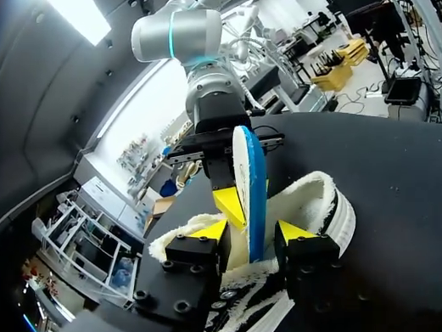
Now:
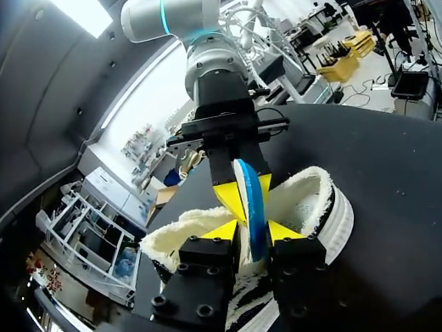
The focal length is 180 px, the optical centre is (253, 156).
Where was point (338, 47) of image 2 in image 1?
[332, 56]
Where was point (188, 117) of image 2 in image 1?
[184, 128]
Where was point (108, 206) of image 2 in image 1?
[104, 216]
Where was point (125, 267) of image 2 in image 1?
[121, 278]
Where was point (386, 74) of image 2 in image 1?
[379, 81]
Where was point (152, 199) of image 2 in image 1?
[148, 209]
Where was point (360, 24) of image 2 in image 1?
[353, 32]
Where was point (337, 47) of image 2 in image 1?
[331, 56]
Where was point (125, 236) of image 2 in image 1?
[121, 246]
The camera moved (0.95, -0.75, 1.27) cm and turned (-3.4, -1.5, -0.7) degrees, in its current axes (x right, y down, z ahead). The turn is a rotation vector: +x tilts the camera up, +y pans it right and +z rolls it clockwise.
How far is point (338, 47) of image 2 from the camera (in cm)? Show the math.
Match in image 1: (332, 56)
Lens distortion: too large to triangulate
Depth by eye ≈ 172.9 cm
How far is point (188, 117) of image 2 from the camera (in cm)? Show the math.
Match in image 1: (184, 128)
Lens distortion: too large to triangulate
Depth by eye ≈ 406.8 cm
